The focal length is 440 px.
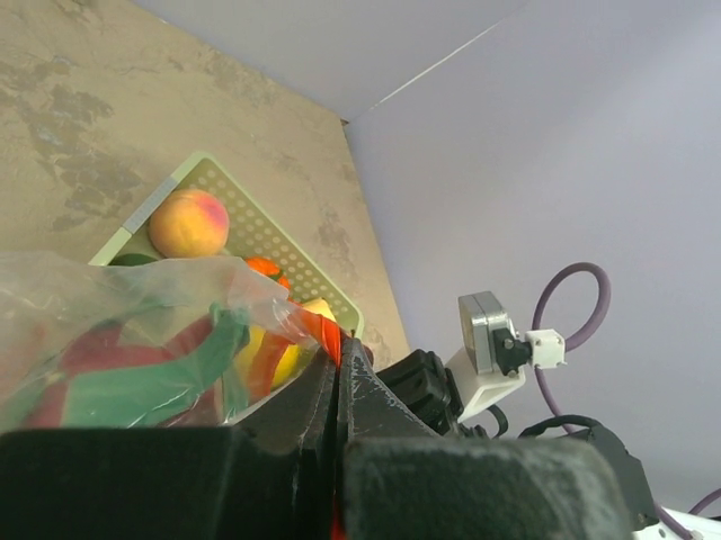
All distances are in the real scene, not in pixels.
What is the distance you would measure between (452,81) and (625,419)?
674 millimetres

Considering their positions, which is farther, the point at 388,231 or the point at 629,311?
the point at 388,231

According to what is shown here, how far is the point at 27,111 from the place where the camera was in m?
0.41

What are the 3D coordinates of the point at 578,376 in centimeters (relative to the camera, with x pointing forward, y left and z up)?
(71.1, -34.7, -16.7)

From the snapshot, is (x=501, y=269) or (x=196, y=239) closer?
(x=196, y=239)

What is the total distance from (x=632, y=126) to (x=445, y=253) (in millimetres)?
369

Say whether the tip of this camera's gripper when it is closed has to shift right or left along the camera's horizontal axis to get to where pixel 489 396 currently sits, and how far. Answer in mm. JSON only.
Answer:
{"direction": "right", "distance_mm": 83}

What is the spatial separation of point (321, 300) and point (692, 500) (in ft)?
1.96

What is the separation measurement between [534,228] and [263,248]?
0.48 m

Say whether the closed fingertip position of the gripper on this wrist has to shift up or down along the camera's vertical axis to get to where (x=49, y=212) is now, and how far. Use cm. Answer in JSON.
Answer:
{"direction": "up", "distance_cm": 8.1}

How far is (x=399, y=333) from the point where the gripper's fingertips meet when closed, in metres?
0.68

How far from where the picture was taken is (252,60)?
28.64 inches

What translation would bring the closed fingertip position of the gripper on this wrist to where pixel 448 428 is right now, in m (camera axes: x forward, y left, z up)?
(0.109, -0.057, -0.066)

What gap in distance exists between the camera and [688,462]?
0.62 m

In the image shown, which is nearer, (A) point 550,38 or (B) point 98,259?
(B) point 98,259

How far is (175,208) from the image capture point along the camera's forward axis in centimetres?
43.0

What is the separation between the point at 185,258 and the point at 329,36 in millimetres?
493

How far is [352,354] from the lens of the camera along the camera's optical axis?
12.4 centimetres

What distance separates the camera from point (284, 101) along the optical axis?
778 millimetres

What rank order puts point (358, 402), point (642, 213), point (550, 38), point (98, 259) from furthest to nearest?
point (550, 38) > point (642, 213) > point (98, 259) > point (358, 402)

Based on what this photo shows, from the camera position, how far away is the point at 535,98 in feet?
2.53

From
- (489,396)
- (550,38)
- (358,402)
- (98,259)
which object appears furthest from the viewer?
(550,38)

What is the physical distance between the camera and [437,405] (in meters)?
0.26

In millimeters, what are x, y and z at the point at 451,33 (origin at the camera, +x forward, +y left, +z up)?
(812, -159, 451)

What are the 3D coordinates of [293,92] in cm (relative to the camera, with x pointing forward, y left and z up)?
(81.6, 13.6, 33.9)

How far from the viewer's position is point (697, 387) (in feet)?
2.04

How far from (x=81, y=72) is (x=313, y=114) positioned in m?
0.45
